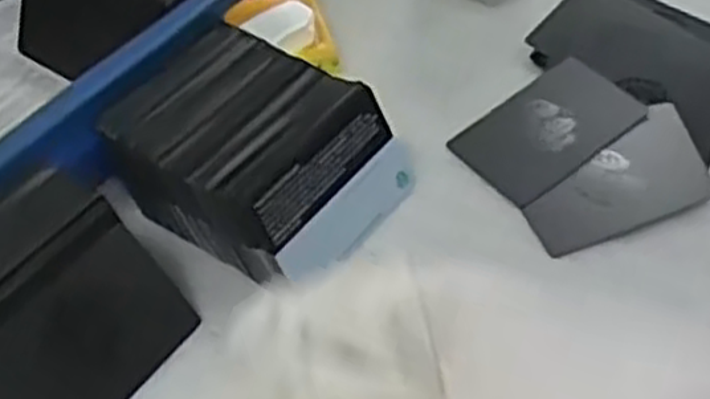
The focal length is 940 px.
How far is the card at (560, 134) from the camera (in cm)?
46.2
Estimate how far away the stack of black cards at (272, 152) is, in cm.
41.3
